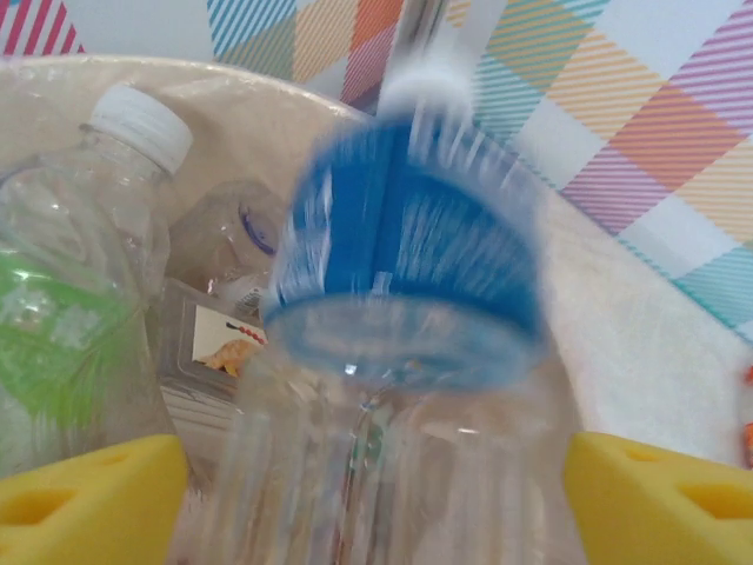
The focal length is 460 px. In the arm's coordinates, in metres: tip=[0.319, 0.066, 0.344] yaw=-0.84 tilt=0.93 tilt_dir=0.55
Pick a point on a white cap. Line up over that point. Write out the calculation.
White cap: at (126, 114)
Spot straight below the gripper: (283, 495)
Offset right in the picture ~ -0.079 m
Offset up in the picture ~ 0.117 m
Picture right, in the arm's axes = (cos(yaw), sin(yaw)) = (cos(-0.84), sin(-0.84)) = (0.667, -0.745)
Picture up, in the arm's axes = (-sin(yaw), cos(yaw)) = (0.745, 0.667)
Move = offset right * picture right + offset up * picture up = -0.079 * (0.667, -0.745) + 0.117 * (0.745, 0.667) = (0.034, 0.137) m
Goal = tip + move = (0.319, 0.066) + (0.034, 0.137) = (0.353, 0.203) m
Distance to move = sqrt(0.034**2 + 0.137**2) = 0.141 m
Lined up before moving (within 0.02 m)? 0.141 >= 0.02, so no
